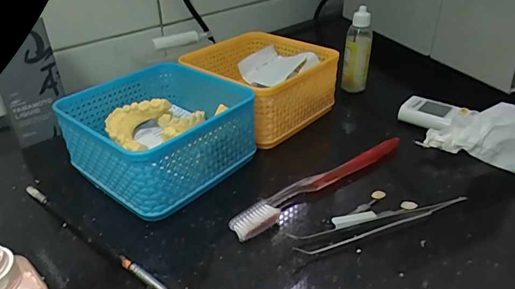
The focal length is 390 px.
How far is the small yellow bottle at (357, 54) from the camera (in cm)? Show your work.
Edges: (363, 4), (352, 93)
True size across the view ~ 11.3 cm
Size in pixels = sqrt((363 - 352)**2 + (93 - 4)**2) = 90 px
Distance from the camera = focal length * true size / size in pixels = 390 * 11.3 / 90 = 49.0 cm
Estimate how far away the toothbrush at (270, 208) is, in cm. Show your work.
Edges: (236, 236), (396, 137)
True size across the view ~ 15.6 cm
Size in pixels = sqrt((396 - 236)**2 + (236 - 137)**2) = 188 px
Distance from the camera = focal length * true size / size in pixels = 390 * 15.6 / 188 = 32.4 cm
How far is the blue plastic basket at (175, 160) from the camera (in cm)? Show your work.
Edges: (71, 163), (254, 99)
True size across the view ~ 17.4 cm
Size in pixels = sqrt((254 - 71)**2 + (163 - 99)**2) = 194 px
Distance from the camera = focal length * true size / size in pixels = 390 * 17.4 / 194 = 35.0 cm
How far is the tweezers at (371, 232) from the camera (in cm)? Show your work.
Edges: (296, 250), (466, 199)
True size across the view ~ 12.9 cm
Size in pixels = sqrt((466 - 296)**2 + (250 - 199)**2) = 177 px
Distance from the camera = focal length * true size / size in pixels = 390 * 12.9 / 177 = 28.4 cm
